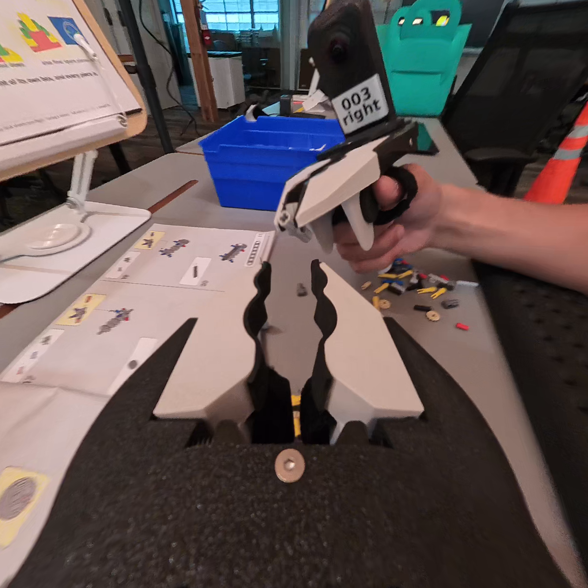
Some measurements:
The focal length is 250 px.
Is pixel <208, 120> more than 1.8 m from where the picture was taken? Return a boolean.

True

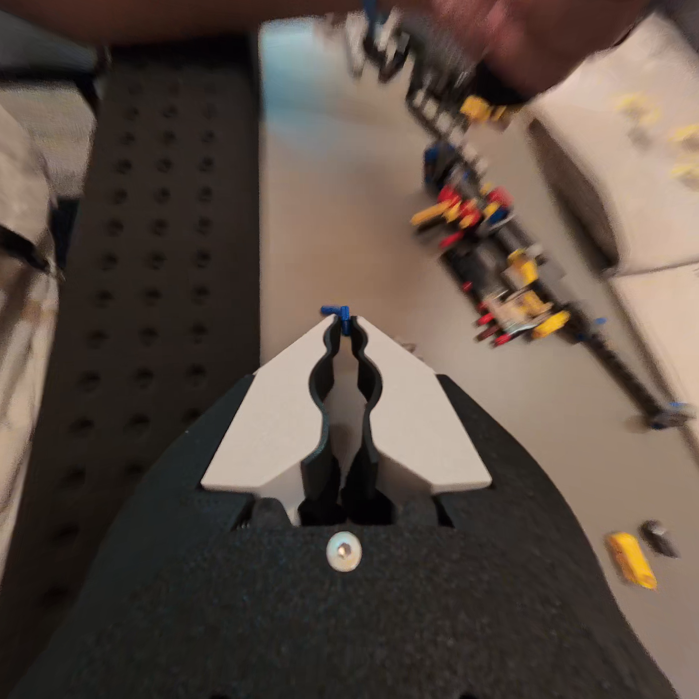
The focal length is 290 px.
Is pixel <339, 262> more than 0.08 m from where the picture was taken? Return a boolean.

True

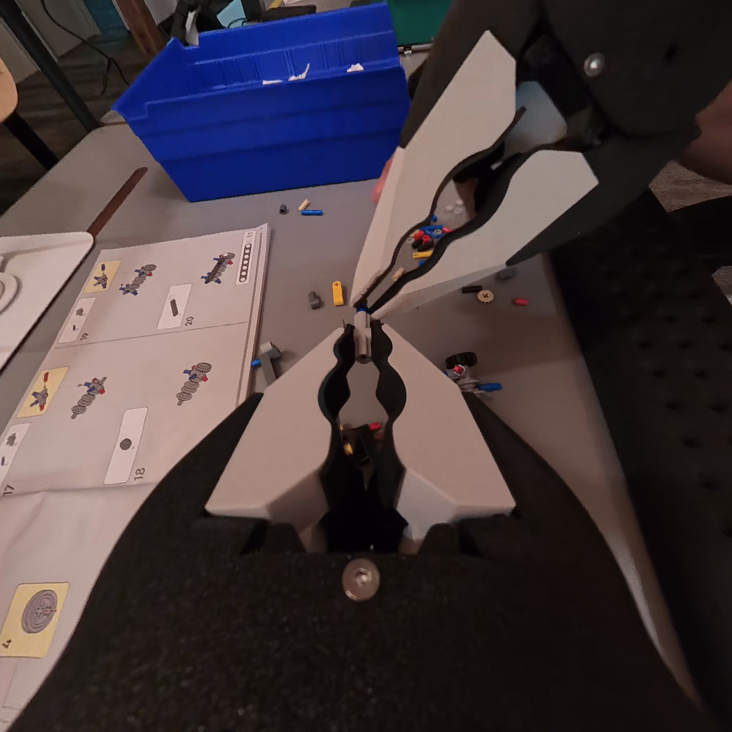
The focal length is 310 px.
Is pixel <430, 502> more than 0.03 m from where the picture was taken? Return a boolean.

True

